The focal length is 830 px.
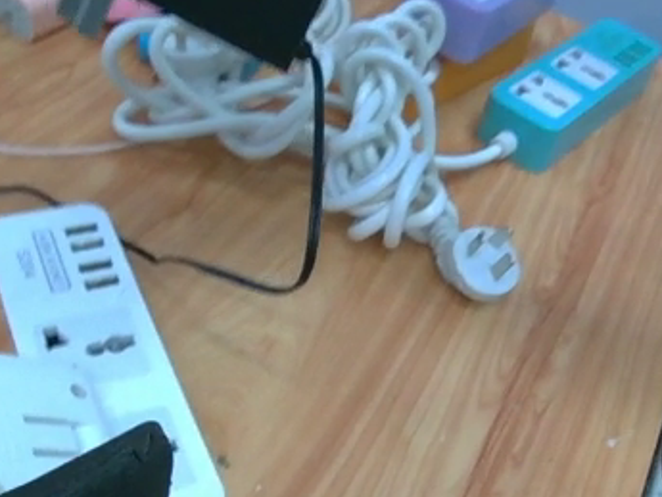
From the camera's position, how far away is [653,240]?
452mm

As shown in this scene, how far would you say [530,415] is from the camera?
352 mm

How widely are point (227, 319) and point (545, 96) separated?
9.36 inches

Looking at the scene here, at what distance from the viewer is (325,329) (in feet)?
1.221

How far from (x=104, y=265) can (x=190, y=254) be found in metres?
0.060

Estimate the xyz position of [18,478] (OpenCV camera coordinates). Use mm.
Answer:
(-86, 64, 234)

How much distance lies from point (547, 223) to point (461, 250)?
0.301 feet

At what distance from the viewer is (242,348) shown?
0.357m

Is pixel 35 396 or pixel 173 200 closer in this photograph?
pixel 35 396

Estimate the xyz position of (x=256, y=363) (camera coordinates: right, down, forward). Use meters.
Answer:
(-0.031, 0.049, 0.352)

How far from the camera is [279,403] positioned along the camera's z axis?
33.9cm

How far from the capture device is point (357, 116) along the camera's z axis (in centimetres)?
39.7

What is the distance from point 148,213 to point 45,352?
11.7 centimetres

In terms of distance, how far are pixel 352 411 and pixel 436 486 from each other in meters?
0.047

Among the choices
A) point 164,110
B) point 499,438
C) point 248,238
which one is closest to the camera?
point 499,438

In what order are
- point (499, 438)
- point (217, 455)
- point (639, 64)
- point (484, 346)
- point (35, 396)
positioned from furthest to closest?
point (639, 64) → point (484, 346) → point (499, 438) → point (217, 455) → point (35, 396)

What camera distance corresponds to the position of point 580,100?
0.488m

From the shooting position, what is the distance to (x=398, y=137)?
0.395 metres

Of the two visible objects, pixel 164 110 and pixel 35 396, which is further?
pixel 164 110

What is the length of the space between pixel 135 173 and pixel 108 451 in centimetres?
31.4

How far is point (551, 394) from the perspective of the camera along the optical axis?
36.2 cm

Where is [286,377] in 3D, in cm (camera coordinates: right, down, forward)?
(-1.8, 5.5, 35.0)

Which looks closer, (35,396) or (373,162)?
(35,396)
